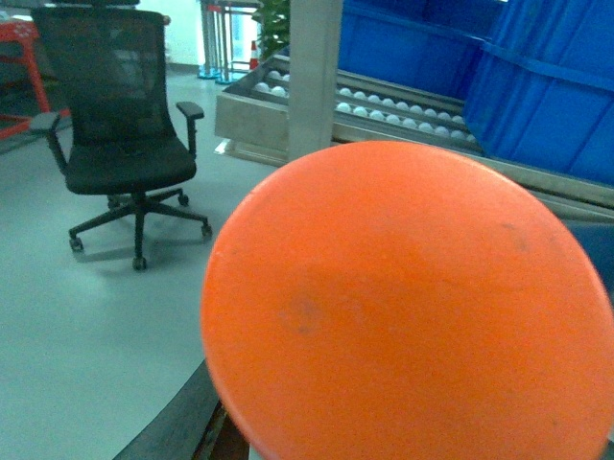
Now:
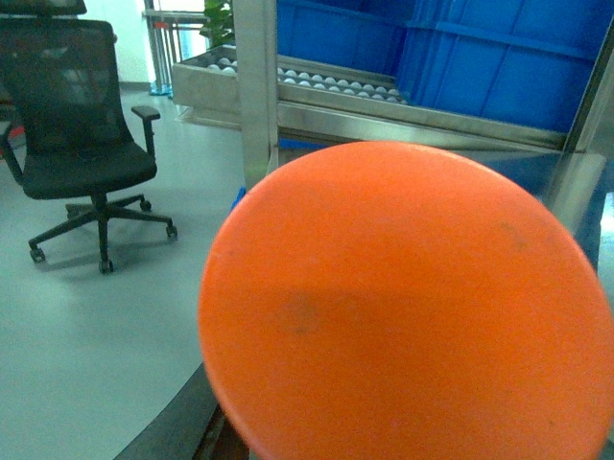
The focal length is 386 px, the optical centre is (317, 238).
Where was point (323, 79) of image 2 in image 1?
[381, 100]
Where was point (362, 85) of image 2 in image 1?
[423, 110]
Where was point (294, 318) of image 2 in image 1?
moved
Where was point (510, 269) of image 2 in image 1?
moved
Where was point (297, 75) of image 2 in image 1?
[352, 94]
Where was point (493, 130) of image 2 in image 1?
[582, 192]
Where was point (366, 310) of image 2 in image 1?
moved
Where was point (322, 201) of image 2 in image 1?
moved
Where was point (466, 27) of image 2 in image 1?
[566, 69]
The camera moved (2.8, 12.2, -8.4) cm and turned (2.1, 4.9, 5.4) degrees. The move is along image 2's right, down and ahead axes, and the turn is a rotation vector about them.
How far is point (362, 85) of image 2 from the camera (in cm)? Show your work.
Same point in image 1: (423, 110)
Lens distortion: small
Without the rotation = (423, 110) rotated by (-2.1, -4.9, -5.4) degrees = (376, 120)
Shift in y = 120 - 85 = 35 px
Pixels from centre = 120 - 238 = -118 px
Depth = (focal length · move down - pixels from centre · move ahead) / shift = (386 · 12.2 - (-118) · (-8.4)) / 35 = (4709.2 - 991.2) / 35 = 3718 / 35 = 106.2 cm
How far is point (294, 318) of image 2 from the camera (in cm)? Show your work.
Same point in image 1: it moved, so can't triangulate
Depth by eye ≈ 6.2 cm
